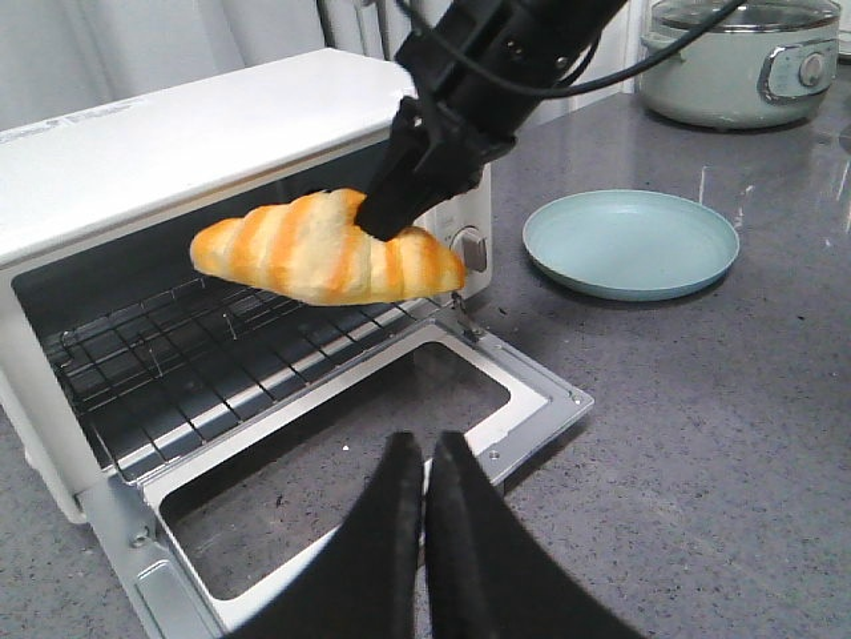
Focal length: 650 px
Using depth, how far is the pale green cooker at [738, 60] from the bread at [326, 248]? 69.3 cm
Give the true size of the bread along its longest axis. 15.3 cm
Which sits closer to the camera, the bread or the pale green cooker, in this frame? the bread
